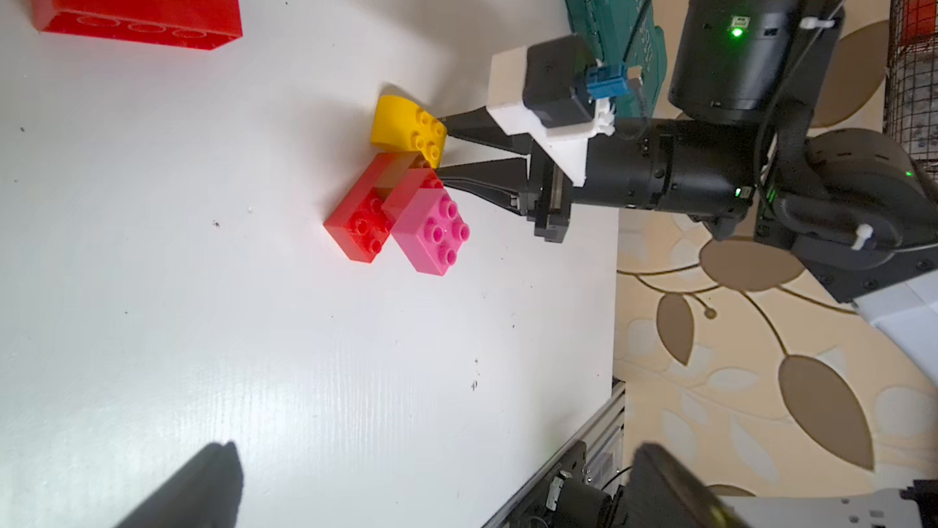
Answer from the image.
With 3 inches more along my pointing direction, would I still be short of the pink brick near <430, 229>?
Yes.
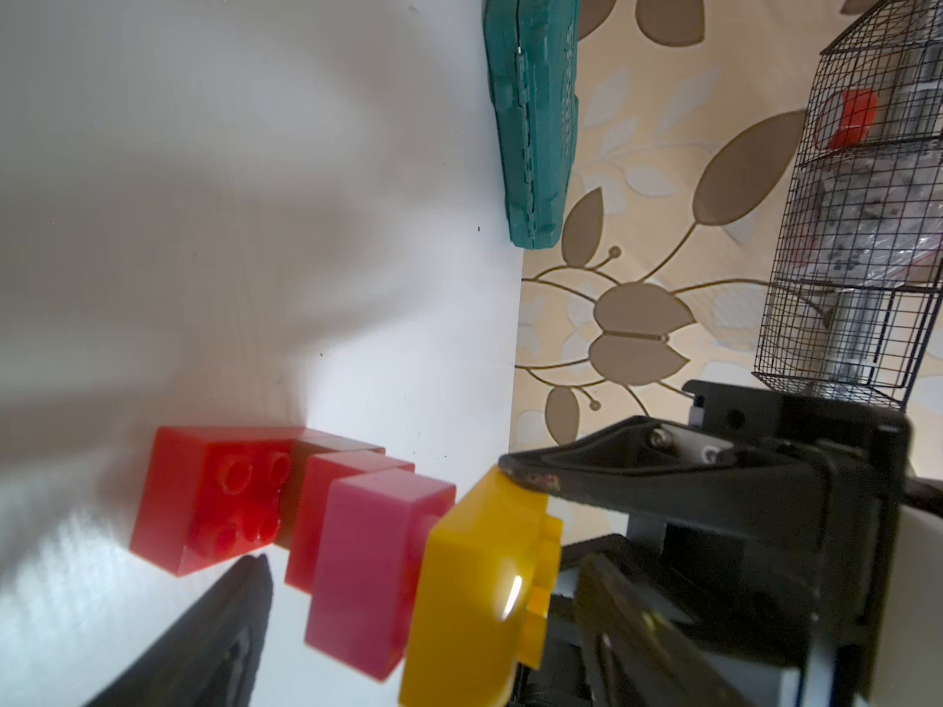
With 5.4 inches more along my pointing direction, would I still be short of the teal plastic case near <529, 27>?
Yes.
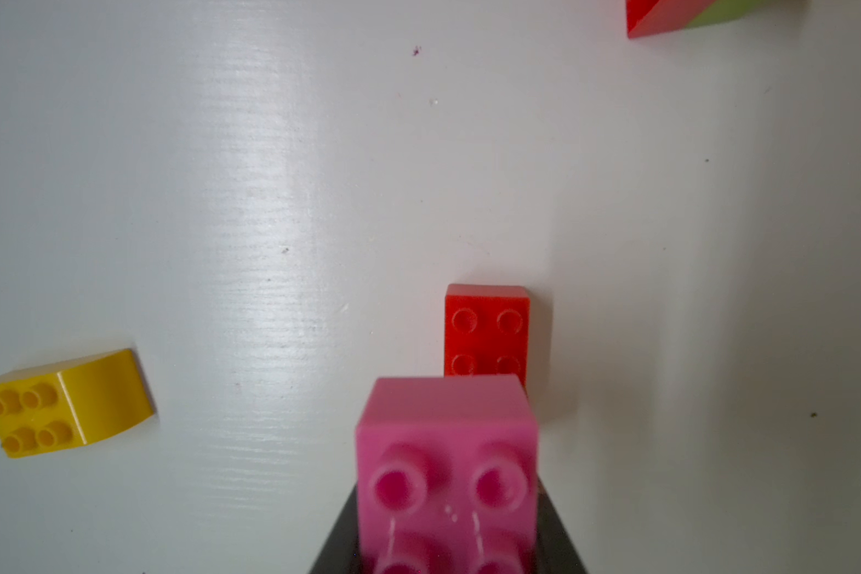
With 4 inches more along my pointing direction, would I still be short of the yellow brick near <57, 406>?
No.
